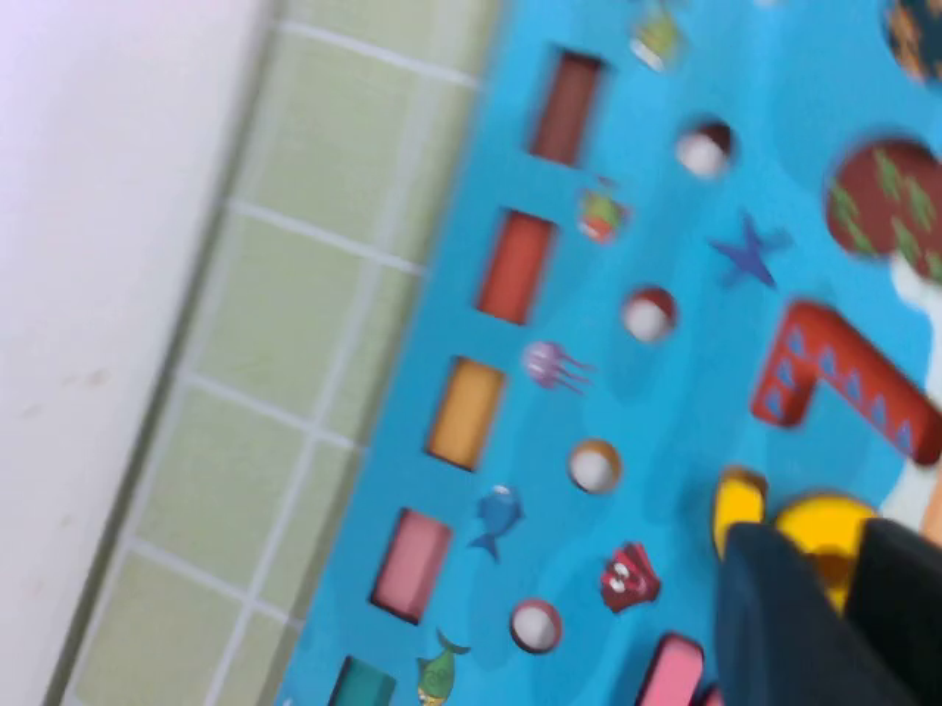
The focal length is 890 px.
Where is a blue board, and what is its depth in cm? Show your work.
Location: (802, 77)
Edges: (421, 301), (903, 459)
Size in pixels = √((903 − 421)² + (459 − 301)²) = 507 px
Real size ≈ 10.8 cm
Depth = focal length × real size / size in pixels = 890 × 10.8 / 507 = 19.0 cm
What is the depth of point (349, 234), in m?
0.221
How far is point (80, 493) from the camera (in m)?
0.237
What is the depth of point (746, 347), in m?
0.190
